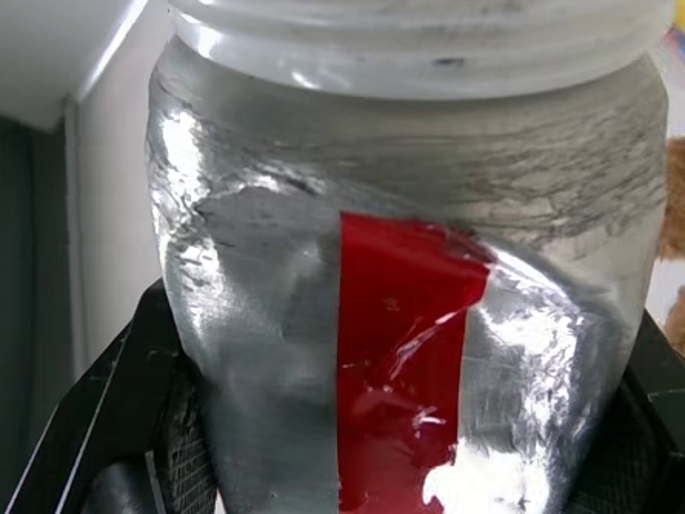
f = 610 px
Quick one: the surface at (674, 248) nearer the lens than the jar near (407, 313)?
(A) Yes
(B) No
B
Q: distance between the surface at (674, 248) and the jar near (407, 313)?
(A) 290 mm
(B) 597 mm
A
What's the range from the camera to the surface at (294, 377)?
(A) 60 mm
(B) 15 mm
(C) 121 mm
(D) 30 mm
A
How much is the distance from the surface at (581, 442) to the surface at (183, 285)?
(A) 46 mm
(B) 21 mm
(C) 10 mm
(D) 4 mm
A
Give me the depth of the surface at (581, 442).
(A) 34 mm
(B) 137 mm
(C) 277 mm
(D) 68 mm
D
Could you estimate how far the surface at (227, 457) is from the camera?
(A) 123 mm
(B) 24 mm
(C) 71 mm
(D) 41 mm
C
Looking at this photo, what's the depth of the surface at (327, 477)?
(A) 66 mm
(B) 128 mm
A
For the log: distance between the surface at (327, 477) and the surface at (168, 76)?
(A) 26 mm
(B) 46 mm
(C) 80 mm
(D) 140 mm
B
